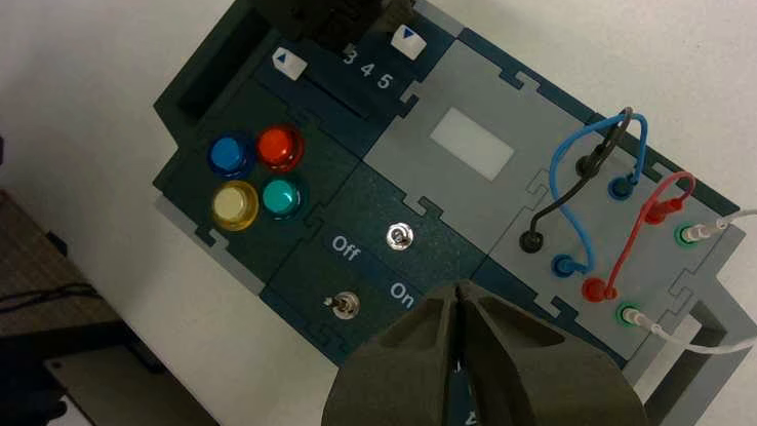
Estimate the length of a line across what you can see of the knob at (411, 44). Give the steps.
True span ≈ 2.1 cm
Endpoints: (395, 32), (421, 52)
Apparent span = √((421 − 395)² + (52 − 32)²) = 33 px
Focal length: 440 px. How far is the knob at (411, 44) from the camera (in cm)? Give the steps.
Distance from the camera = focal length × true span ÷ apparent span = 440 × 2.1 ÷ 33 = 28.0 cm
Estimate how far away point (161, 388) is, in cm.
55.1
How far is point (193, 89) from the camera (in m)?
0.30
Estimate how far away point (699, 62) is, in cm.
34.6
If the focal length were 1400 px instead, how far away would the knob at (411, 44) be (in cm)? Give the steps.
Distance from the camera = focal length × true span ÷ apparent span = 1400 × 2.1 ÷ 33 = 89.1 cm
